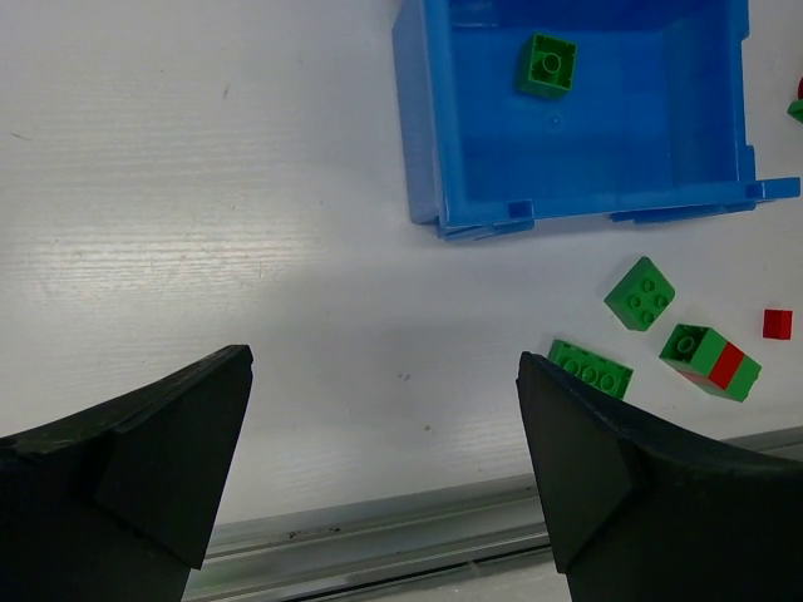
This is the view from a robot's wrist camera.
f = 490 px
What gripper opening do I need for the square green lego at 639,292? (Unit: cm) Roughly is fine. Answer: 5 centimeters
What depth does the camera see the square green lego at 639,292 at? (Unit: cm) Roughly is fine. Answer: 35 centimeters
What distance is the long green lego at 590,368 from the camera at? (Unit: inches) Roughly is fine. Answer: 14 inches
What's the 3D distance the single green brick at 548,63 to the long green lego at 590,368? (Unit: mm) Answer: 212 millimeters
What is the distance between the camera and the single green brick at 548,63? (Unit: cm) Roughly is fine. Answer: 33 centimeters
